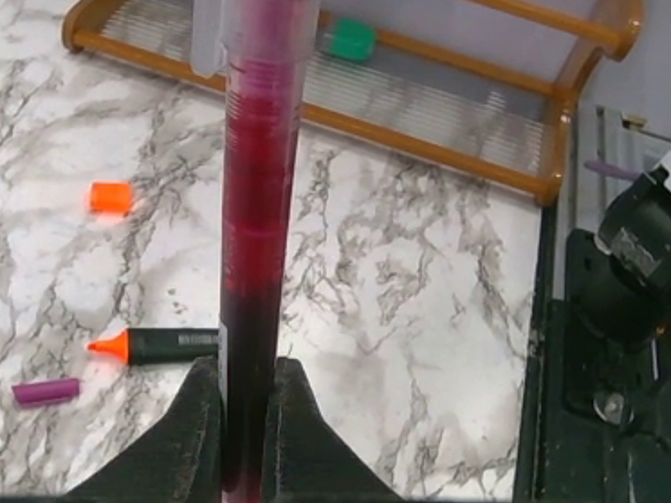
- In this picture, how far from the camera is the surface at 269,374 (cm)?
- 11.8 centimeters
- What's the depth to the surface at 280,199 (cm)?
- 10.0 centimeters
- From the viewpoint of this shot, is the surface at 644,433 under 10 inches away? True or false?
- False
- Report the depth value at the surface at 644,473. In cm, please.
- 50.7 centimeters
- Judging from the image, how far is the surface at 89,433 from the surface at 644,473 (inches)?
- 15.1 inches
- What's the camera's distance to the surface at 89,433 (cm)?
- 43.5 centimeters
